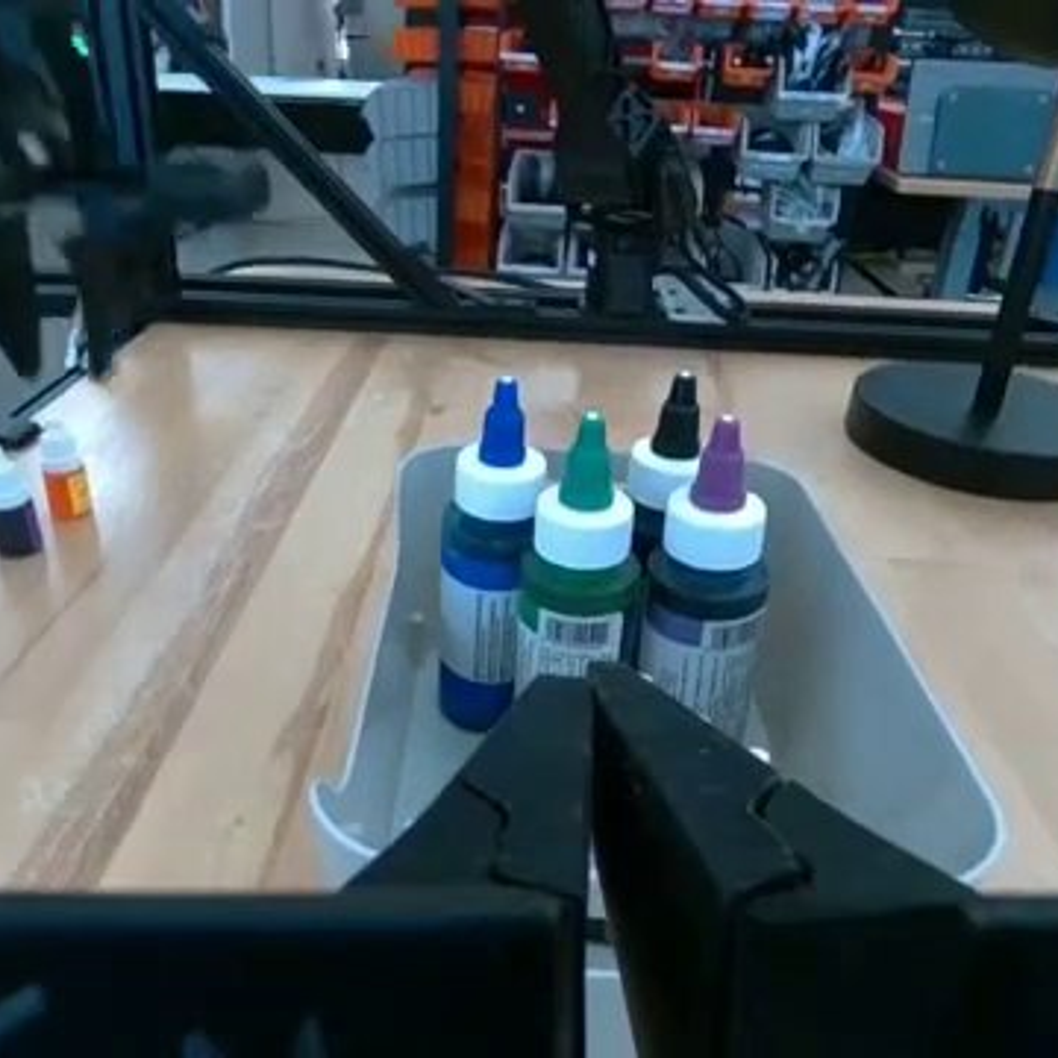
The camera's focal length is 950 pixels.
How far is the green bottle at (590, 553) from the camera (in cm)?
26.7
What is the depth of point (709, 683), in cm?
28.2
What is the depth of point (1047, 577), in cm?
43.2
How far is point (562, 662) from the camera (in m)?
0.28
